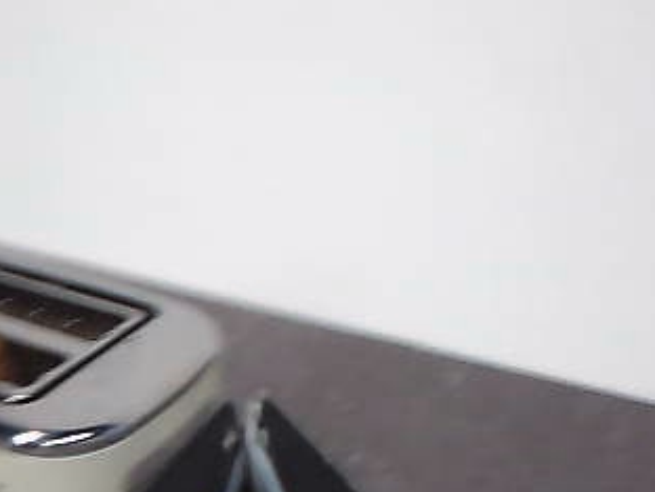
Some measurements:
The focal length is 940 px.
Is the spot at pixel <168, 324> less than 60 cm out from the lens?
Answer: yes
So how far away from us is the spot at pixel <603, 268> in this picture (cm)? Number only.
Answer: 78.7
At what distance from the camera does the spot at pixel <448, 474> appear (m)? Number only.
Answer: 0.696
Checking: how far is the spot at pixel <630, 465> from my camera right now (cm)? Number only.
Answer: 72.4
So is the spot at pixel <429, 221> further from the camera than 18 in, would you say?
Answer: yes
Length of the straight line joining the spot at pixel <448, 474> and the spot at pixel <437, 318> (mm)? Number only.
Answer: 189
